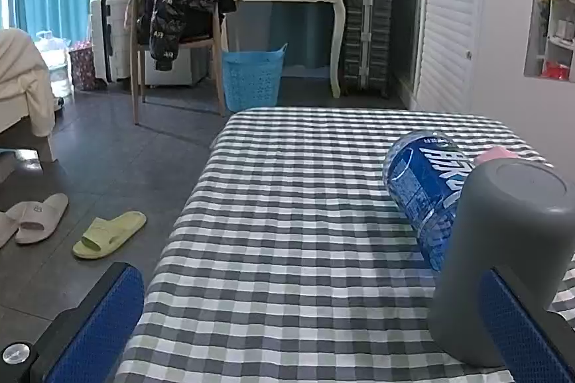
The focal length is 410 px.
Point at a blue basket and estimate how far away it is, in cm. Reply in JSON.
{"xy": [252, 73], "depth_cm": 201.4}
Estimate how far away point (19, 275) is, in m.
0.875
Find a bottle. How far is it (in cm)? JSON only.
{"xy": [425, 168], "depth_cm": 28.4}
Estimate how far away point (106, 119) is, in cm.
200.1
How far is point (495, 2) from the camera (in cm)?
115.9
